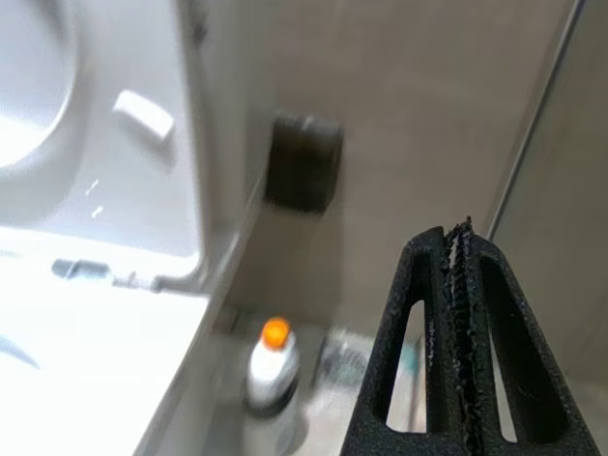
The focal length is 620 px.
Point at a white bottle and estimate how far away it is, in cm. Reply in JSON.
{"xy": [273, 374], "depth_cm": 77.3}
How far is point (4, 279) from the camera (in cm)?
55.6
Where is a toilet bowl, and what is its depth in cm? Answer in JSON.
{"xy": [19, 135], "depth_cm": 49.5}
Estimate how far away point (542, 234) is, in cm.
86.9
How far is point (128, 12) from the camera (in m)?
0.422
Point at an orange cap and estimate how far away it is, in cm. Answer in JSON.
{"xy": [276, 328], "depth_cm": 76.1}
